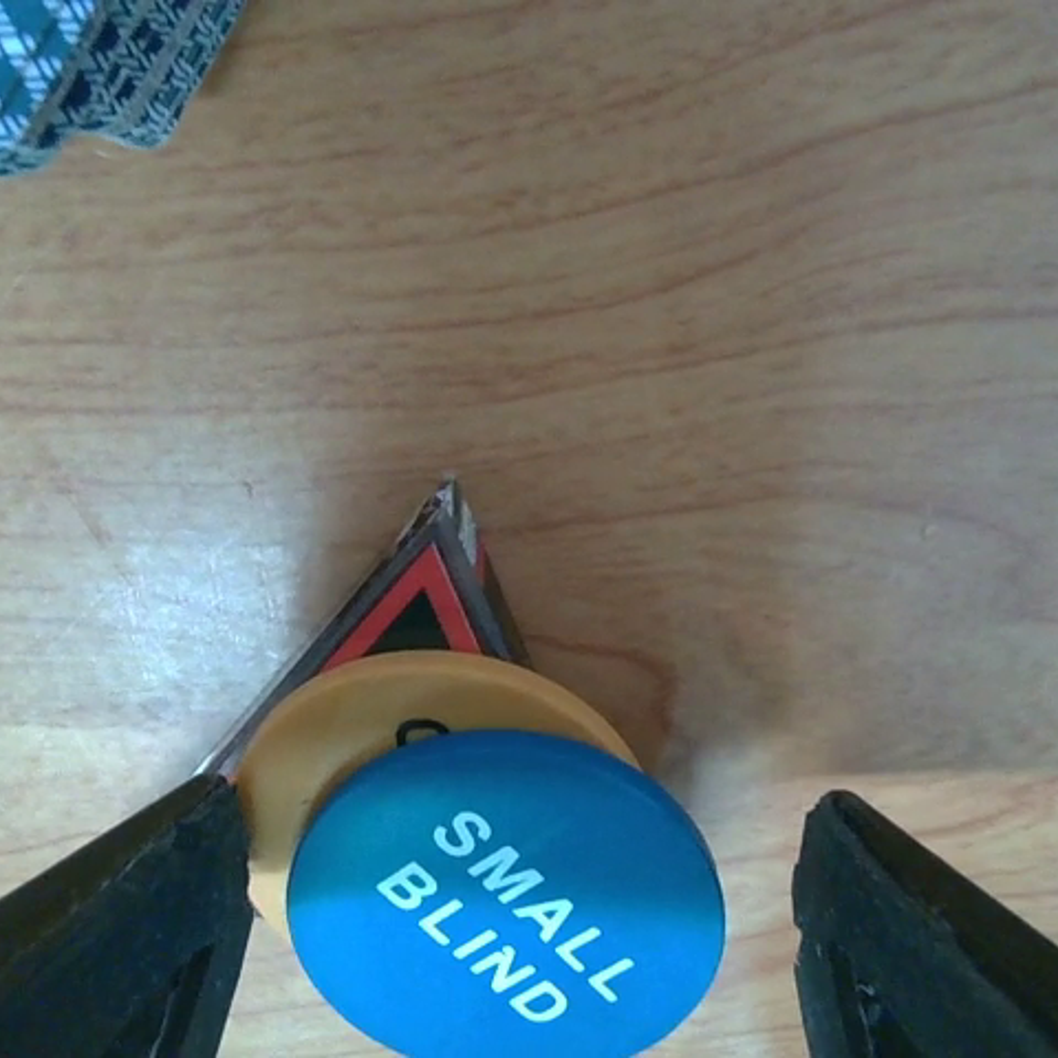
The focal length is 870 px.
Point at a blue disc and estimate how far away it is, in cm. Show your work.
Pixel: (503, 893)
Edge pixels: (287, 894), (721, 894)
Apparent size = 721 - 287 = 434 px
Actual size ≈ 4.6 cm
Depth = focal length · actual size / apparent size = 870 · 4.6 / 434 = 9.2 cm
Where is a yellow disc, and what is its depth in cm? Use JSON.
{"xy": [340, 721], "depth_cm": 8.9}
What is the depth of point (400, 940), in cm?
9.3
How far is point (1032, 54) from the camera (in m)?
0.077
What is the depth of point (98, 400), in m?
0.094
